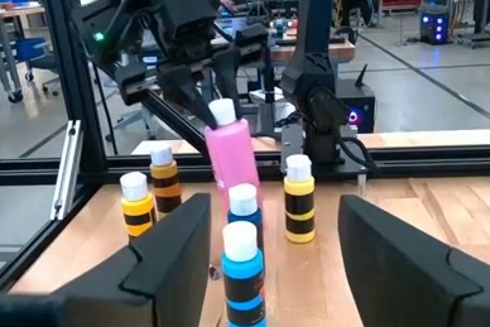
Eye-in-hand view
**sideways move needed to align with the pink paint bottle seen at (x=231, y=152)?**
2.1 centimeters to the left

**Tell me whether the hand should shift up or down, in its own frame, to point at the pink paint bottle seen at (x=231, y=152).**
Down

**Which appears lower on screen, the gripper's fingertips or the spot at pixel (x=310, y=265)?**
The spot at pixel (x=310, y=265)

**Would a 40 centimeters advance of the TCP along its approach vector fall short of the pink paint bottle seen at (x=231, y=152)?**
No

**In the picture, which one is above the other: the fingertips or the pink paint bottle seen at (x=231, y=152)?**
The pink paint bottle seen at (x=231, y=152)

